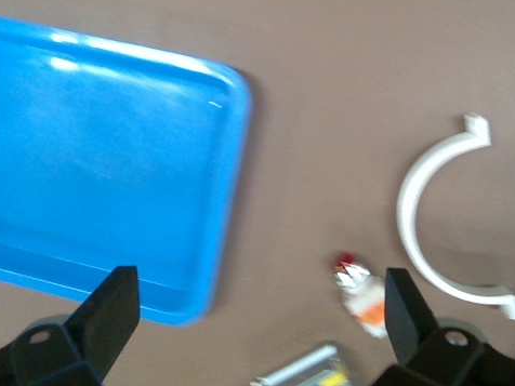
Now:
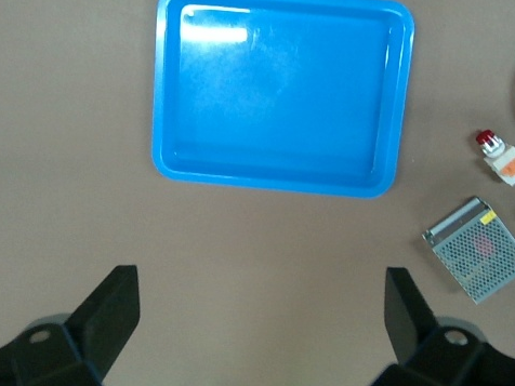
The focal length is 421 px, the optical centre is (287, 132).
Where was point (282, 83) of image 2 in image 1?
[82, 153]
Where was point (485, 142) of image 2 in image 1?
[340, 272]
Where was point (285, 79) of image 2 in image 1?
[86, 148]
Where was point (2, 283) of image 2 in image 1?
out of view
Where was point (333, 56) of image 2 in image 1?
[151, 126]
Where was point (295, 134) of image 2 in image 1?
[94, 222]
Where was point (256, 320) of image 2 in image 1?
out of view
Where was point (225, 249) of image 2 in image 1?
out of view
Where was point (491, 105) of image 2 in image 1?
[361, 219]
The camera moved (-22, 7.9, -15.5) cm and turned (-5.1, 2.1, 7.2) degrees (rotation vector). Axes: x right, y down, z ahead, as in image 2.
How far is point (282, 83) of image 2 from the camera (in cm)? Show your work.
Same point in image 1: (82, 153)
Lens distortion: small
With the camera's turn undone = (82, 153) rotated by (5.1, -2.1, -7.2) degrees = (65, 143)
Shift in x = 65 - 282 = -217 px
Pixels from centre = 65 - 287 = -222 px
Depth = (focal length * move right - pixels from centre * move ahead) / shift = (421 * (-22) - (-222) * (-15.5)) / (-217) = (-9262 - 3441) / (-217) = -12703 / (-217) = 58.5 cm
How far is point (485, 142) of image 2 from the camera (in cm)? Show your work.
Same point in image 1: (340, 272)
Lens distortion: small
With the camera's turn undone = (340, 272) rotated by (5.1, -2.1, -7.2) degrees = (338, 225)
Shift in x = 338 - 485 = -147 px
Pixels from centre = 338 - 287 = 51 px
Depth = (focal length * move right - pixels from centre * move ahead) / shift = (421 * (-22) - 51 * (-15.5)) / (-147) = (-9262 - (-790.5)) / (-147) = -8471.5 / (-147) = 57.6 cm
